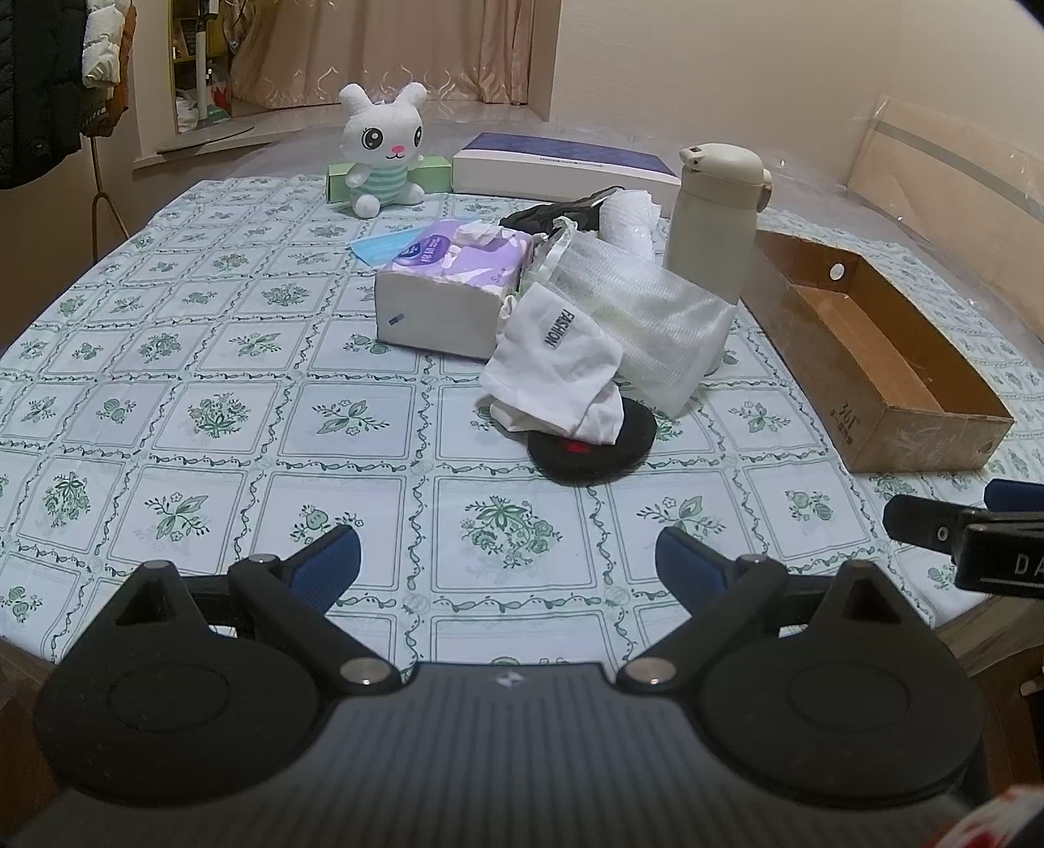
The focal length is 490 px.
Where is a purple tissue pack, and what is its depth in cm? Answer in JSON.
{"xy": [450, 287], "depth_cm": 33.5}
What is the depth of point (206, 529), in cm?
23.5
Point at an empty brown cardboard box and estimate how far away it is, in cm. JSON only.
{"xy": [874, 352], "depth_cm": 44.1}
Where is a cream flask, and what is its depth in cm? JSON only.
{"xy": [711, 215], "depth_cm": 30.3}
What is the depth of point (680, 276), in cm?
34.3
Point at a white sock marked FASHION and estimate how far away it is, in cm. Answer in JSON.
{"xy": [554, 368], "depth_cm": 30.8}
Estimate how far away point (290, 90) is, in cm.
172.0
